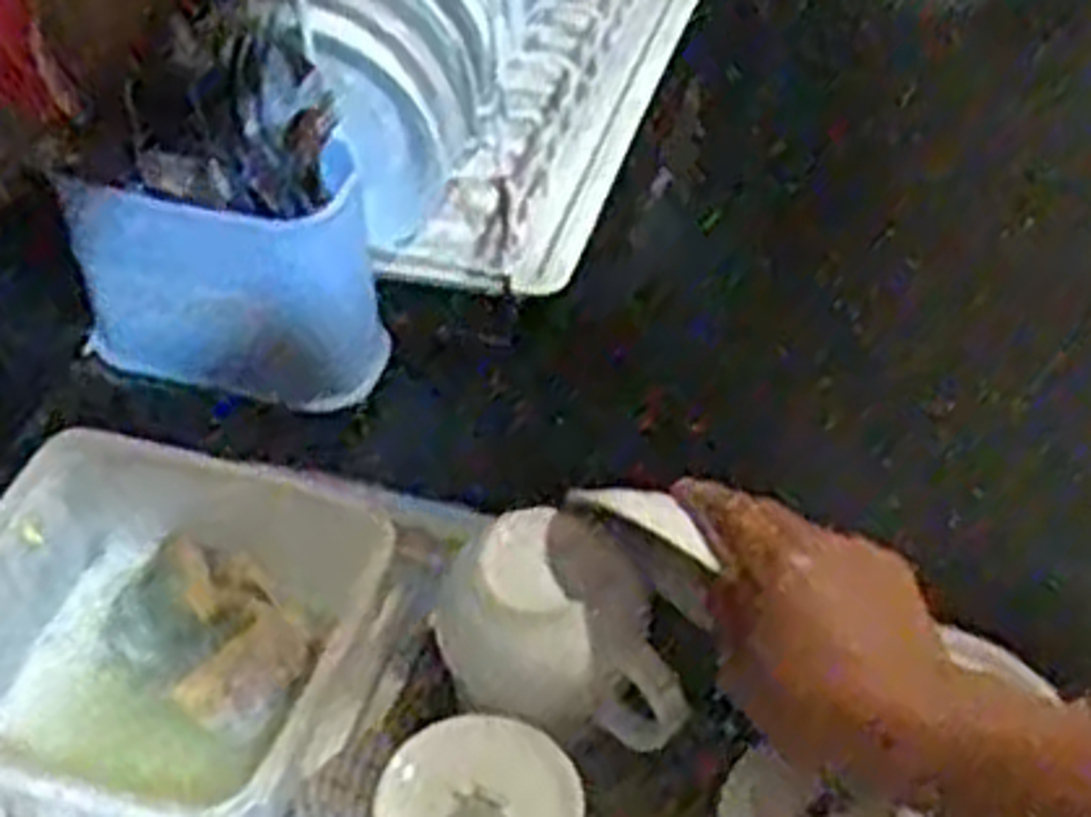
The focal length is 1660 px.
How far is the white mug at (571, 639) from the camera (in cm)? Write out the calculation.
Endpoints: (462, 548), (675, 734)
Real size ≈ 11.9 cm
Apparent size = sqrt((675 - 462)^2 + (734 - 548)^2) = 283 px
Depth = focal length * real size / apparent size = 1660 * 11.9 / 283 = 69.8 cm
